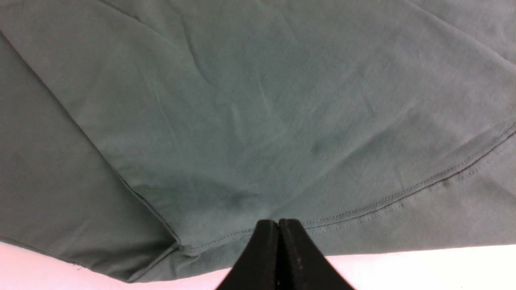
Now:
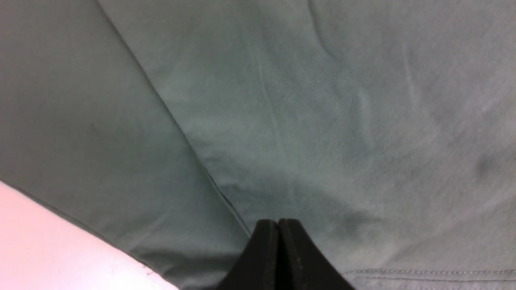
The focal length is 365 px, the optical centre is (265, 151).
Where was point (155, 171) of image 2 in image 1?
[76, 184]
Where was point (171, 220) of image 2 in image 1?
[94, 223]
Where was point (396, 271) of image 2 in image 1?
hidden
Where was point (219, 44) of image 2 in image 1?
[123, 79]
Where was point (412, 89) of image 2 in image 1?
[266, 101]
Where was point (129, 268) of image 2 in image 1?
[59, 270]
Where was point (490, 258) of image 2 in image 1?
[329, 209]
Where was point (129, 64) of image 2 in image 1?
[46, 99]
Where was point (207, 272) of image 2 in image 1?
[129, 258]
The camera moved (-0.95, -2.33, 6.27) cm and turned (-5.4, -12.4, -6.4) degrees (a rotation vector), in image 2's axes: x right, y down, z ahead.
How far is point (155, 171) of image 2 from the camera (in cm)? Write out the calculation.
In image 1: (76, 184)
Lens distortion: small
Corrected for the turn = (76, 184) rotated by (5.4, 12.4, 6.4) degrees = (167, 133)
Disparity in y = 133 - 171 = -38 px
Pixels from centre = 133 - 151 = -18 px
Depth = (focal length · move down - pixels from centre · move ahead) / disparity = (365 · (-2.33) - (-18) · 6.27) / (-38) = (-850.45 - (-112.86)) / (-38) = -737.59 / (-38) = 19.4 cm
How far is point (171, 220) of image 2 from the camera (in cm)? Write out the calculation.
In image 1: (94, 223)
Lens distortion: small
Corrected for the turn = (94, 223) rotated by (5.4, 12.4, 6.4) degrees = (180, 170)
Disparity in y = 170 - 220 = -50 px
Pixels from centre = 170 - 151 = 19 px
Depth = (focal length · move down - pixels from centre · move ahead) / disparity = (365 · (-2.33) - 19 · 6.27) / (-50) = (-850.45 - 119.13) / (-50) = -969.58 / (-50) = 19.4 cm
